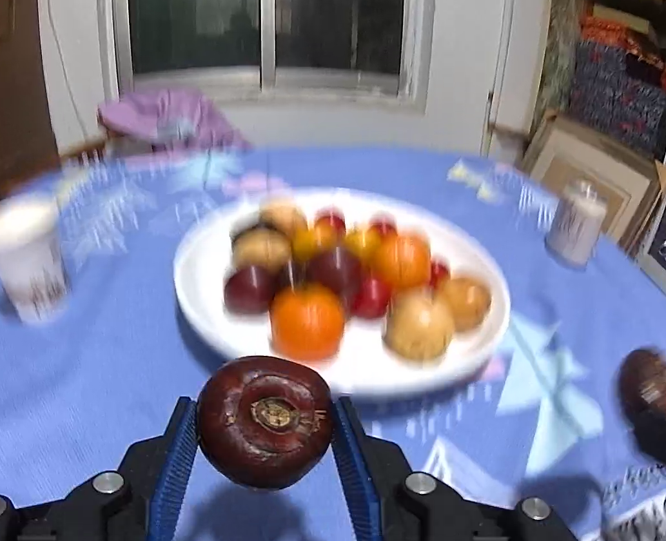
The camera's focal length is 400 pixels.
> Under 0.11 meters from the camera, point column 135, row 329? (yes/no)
No
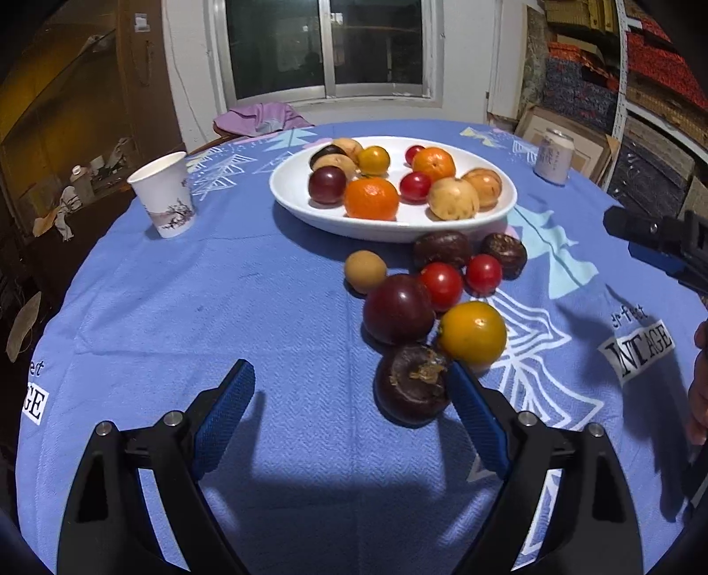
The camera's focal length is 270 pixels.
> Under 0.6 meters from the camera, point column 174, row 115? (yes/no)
No
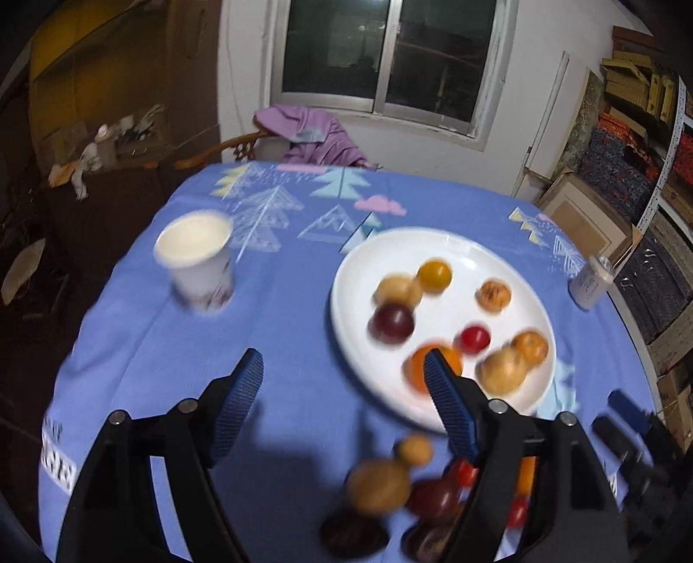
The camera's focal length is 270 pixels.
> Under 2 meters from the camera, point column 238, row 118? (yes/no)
Yes
